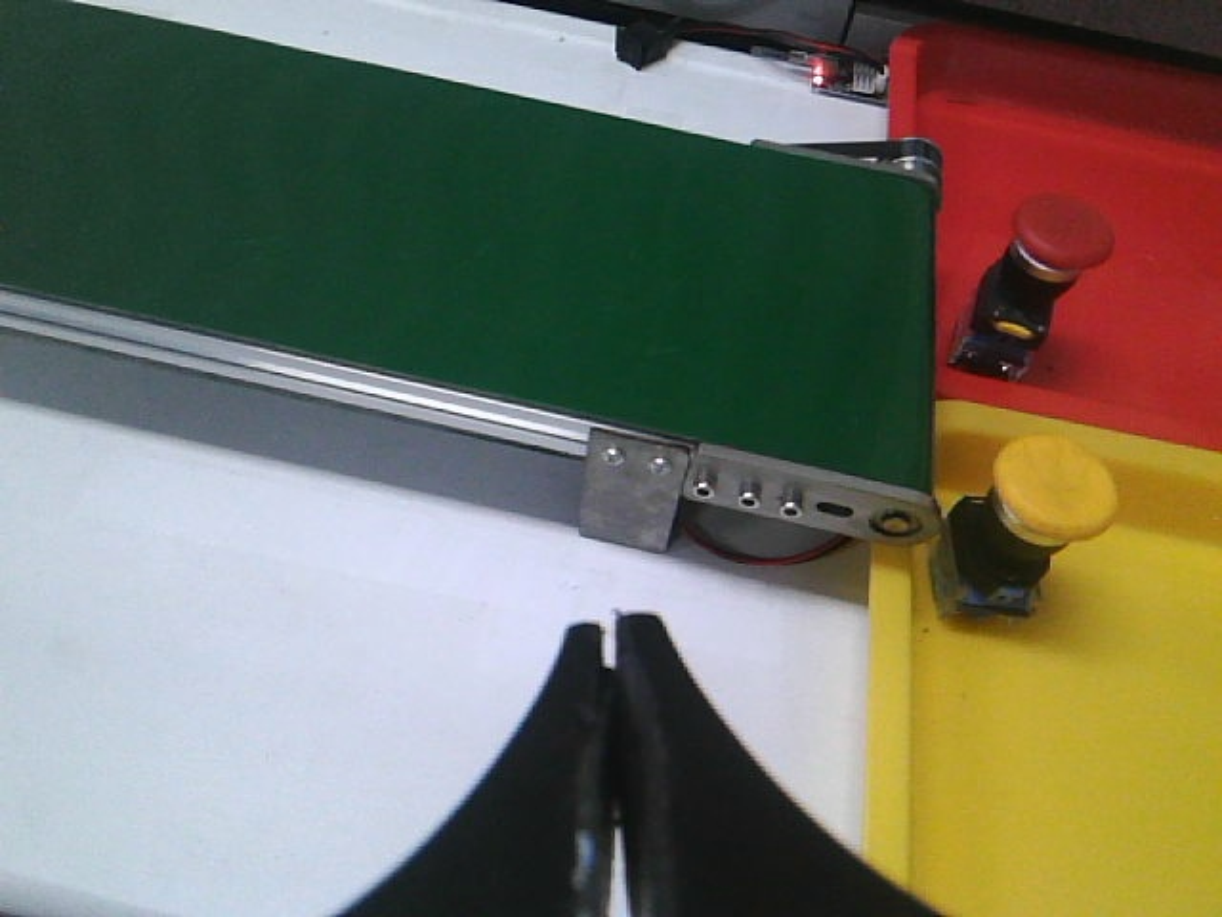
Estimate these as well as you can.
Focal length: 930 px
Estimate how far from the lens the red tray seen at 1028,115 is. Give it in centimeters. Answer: about 51.8 centimeters
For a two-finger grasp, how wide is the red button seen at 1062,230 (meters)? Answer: about 0.036 meters
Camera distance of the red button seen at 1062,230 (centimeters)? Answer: about 36.1 centimeters
